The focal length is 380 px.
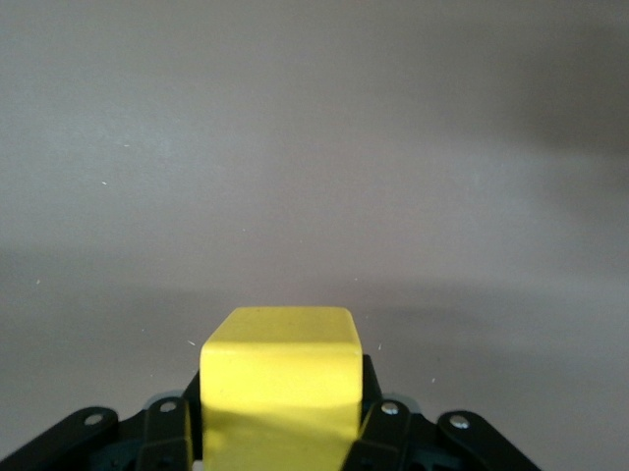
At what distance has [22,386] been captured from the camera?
306 millimetres

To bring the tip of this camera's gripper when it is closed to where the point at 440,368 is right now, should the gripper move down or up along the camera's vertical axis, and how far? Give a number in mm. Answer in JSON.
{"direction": "down", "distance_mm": 48}

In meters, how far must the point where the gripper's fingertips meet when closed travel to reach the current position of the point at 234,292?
0.15

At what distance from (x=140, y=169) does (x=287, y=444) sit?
0.25 meters

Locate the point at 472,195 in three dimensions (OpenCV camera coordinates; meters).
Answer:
(0.123, -0.033, 0.300)

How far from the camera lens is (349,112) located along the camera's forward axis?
0.29 metres

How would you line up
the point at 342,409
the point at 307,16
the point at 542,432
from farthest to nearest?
the point at 542,432, the point at 307,16, the point at 342,409

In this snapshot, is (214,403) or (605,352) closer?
(214,403)

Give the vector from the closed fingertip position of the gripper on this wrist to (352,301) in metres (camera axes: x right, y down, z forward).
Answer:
(0.039, -0.008, 0.140)

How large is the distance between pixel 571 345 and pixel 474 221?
0.13 metres

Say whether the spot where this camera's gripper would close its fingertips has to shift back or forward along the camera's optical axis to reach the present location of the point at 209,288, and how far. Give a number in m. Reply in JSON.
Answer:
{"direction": "forward", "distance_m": 0.139}

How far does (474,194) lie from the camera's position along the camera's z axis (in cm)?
30.0

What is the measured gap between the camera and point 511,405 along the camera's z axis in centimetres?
31.1

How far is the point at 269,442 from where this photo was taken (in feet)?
0.38

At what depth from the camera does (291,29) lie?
290 millimetres

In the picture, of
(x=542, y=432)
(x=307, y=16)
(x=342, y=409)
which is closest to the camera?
(x=342, y=409)

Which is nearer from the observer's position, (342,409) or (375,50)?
(342,409)

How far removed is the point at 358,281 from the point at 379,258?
2.5 cm

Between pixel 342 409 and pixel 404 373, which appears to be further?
pixel 404 373

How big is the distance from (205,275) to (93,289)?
0.09 meters

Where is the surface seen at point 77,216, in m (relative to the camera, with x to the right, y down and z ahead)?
(-0.189, -0.016, 0.297)

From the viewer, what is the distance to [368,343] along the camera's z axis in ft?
1.01

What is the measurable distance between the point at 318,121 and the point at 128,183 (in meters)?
0.16

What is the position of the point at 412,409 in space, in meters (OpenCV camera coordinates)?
(0.029, 0.053, 0.116)

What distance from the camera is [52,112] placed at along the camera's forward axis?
0.957 ft

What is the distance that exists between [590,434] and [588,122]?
10.07 inches

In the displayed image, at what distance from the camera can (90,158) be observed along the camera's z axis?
0.966 ft
